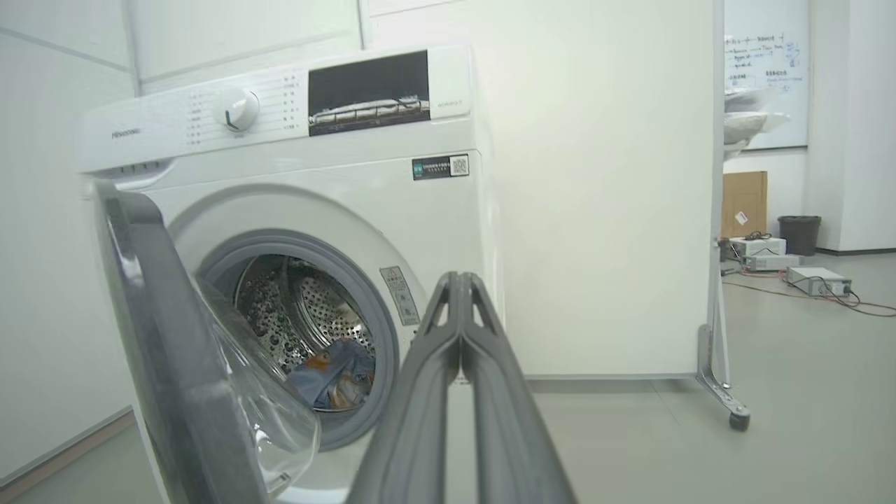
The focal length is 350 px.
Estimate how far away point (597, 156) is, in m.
0.884
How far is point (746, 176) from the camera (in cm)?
234.7
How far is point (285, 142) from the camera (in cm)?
35.8
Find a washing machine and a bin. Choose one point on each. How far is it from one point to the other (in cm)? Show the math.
Washing machine: pixel (294, 181), depth ≈ 36.6 cm
Bin: pixel (798, 234), depth ≈ 233.4 cm
Difference in the image plane ≈ 265.3 cm
Depth difference = 233.4 - 36.6 = 196.8 cm
Straight-line distance = √(difference in the image plane² + depth difference²) = √(265.3² + 196.8²) = 330.3 cm
